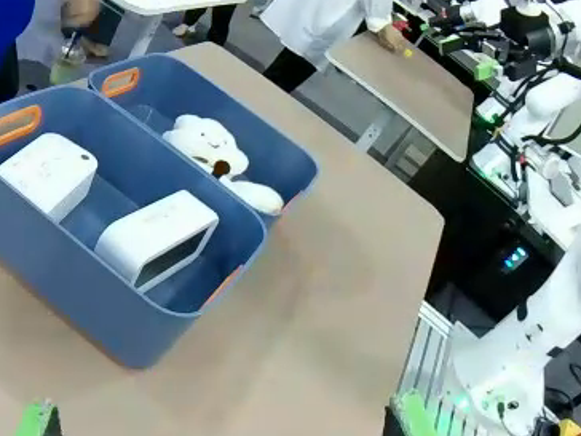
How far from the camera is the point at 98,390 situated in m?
0.456

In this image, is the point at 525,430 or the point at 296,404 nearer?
the point at 296,404

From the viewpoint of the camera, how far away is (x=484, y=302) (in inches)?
121.23

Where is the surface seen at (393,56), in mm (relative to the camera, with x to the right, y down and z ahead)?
(459, -706, 2457)

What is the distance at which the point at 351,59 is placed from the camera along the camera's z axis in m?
2.084

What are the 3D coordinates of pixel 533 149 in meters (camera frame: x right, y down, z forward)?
(1.102, -0.319, 2.457)

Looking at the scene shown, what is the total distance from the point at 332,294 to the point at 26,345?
40.5cm

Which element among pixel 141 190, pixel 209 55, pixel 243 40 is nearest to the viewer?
pixel 141 190

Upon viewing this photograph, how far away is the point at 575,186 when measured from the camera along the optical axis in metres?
2.656

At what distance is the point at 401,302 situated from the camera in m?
0.819

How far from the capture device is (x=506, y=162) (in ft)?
6.441

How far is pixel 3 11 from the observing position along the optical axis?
605mm

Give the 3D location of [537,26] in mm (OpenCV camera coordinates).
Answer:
(379, -293, 799)

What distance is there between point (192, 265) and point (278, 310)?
11.5 centimetres

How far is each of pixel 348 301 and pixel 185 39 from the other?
3106mm

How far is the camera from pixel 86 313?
18.36 inches

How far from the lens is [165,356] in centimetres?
52.1

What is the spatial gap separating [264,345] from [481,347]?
56.8 centimetres

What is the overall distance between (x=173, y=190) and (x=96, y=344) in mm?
197

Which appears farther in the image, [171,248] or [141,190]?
[141,190]

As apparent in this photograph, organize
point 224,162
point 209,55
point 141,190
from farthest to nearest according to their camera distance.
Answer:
point 209,55
point 224,162
point 141,190

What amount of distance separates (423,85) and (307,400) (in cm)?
200.5
